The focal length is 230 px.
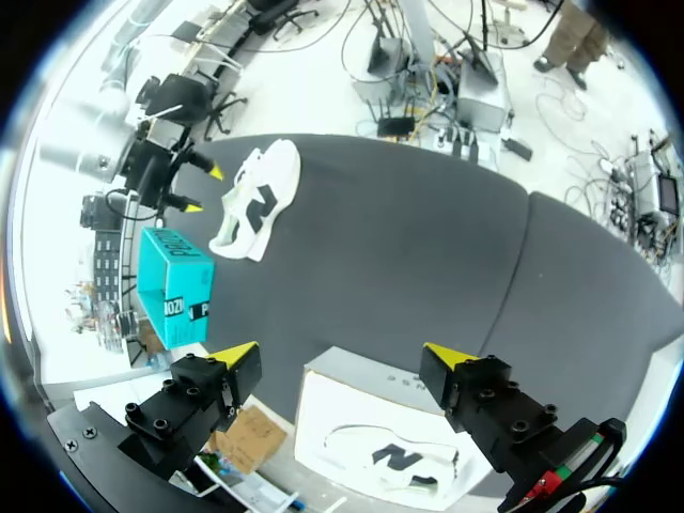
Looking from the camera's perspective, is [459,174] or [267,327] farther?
[267,327]

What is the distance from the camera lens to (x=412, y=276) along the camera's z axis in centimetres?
36.8

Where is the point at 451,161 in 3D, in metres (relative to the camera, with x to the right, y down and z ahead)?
(0.192, -0.177, 0.337)

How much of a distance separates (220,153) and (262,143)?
0.22 metres

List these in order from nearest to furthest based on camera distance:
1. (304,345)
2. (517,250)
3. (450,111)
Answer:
(517,250) → (304,345) → (450,111)

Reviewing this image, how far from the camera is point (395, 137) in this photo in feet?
3.29

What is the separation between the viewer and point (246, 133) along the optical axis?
65.52 inches

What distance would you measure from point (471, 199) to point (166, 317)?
0.77 metres

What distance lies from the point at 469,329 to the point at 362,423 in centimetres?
29.5

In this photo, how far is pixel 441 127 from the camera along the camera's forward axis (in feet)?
2.94

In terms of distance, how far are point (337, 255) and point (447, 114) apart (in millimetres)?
1024

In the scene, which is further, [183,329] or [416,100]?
[416,100]

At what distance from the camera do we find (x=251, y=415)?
1487 mm

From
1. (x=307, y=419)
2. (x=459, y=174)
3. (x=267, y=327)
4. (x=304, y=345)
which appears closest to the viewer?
(x=459, y=174)

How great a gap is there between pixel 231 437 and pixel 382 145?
79.20 inches

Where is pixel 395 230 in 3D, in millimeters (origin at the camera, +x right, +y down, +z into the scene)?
(92, -55, 381)

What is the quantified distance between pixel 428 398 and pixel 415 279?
19.8 cm

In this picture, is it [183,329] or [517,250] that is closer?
[517,250]

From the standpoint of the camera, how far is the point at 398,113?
992 mm

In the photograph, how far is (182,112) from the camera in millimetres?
1315

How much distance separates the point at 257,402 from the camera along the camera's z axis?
1.59 metres

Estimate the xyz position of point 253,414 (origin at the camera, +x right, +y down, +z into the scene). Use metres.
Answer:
(-0.761, 1.303, 1.509)

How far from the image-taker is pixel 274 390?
499 mm
